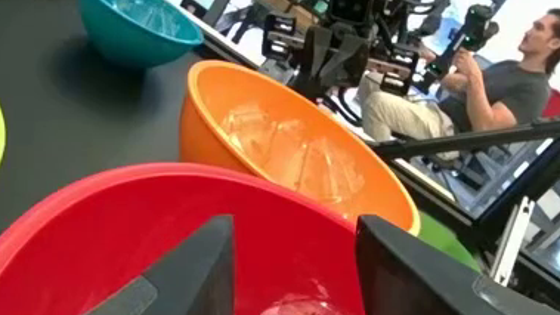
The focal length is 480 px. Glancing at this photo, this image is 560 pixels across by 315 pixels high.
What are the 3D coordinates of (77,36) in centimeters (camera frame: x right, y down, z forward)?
(-24.1, -14.4, 55.3)

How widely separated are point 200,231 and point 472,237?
853 millimetres

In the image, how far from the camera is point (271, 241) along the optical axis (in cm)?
26.3

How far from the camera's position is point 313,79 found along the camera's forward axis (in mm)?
542

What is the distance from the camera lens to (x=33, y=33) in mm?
489

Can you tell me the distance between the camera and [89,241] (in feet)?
0.59

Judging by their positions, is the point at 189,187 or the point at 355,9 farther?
the point at 355,9

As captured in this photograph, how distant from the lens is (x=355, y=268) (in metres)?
0.27

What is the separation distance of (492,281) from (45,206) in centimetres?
13.1

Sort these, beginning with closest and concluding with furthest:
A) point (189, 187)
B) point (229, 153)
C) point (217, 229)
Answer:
1. point (217, 229)
2. point (189, 187)
3. point (229, 153)

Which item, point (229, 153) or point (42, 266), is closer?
point (42, 266)

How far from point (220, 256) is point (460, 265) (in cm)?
4.0

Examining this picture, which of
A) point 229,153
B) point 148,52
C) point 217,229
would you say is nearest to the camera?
point 217,229

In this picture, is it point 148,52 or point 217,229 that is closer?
point 217,229

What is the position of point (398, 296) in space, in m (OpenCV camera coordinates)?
(0.020, 0.024, 0.083)

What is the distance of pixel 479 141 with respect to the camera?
79.0 cm

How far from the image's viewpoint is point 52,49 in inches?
19.11

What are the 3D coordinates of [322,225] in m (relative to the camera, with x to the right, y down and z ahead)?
(0.023, 0.037, 0.267)

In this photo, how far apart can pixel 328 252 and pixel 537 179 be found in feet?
2.34

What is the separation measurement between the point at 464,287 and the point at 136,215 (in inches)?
6.47

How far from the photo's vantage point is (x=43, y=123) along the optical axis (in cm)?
36.6

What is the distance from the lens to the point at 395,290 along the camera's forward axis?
84 millimetres

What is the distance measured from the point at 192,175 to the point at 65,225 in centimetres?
7.9
